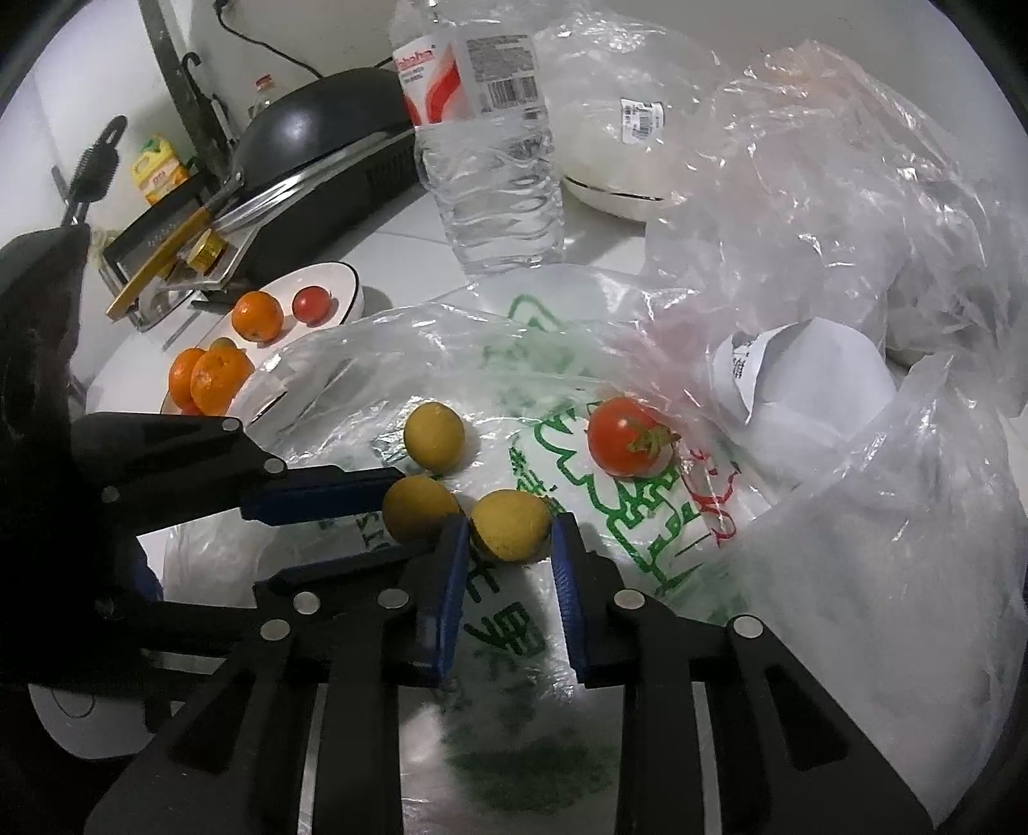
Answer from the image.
Which side edge of the image is the white plate at (340, 279) not close to, left or right?
Answer: right
If a fog effect that thickens with distance were added to this image, which of the orange at (258, 317) or the red tomato at (626, 436) would stay more clearly visible?
Answer: the red tomato
Keeping the orange at (258, 317) visible while masking the red tomato at (626, 436), from which side of the image should a card slide in: right or left?
Answer: right
Facing the camera, which way do I nudge the red tomato at (626, 436) so it gets nearer the orange at (258, 317), my right or left?
Answer: right
Suppose a radar at the camera lens pinged once. Would the echo off the orange at (258, 317) arrive before the echo off the red tomato at (626, 436)?
Answer: no
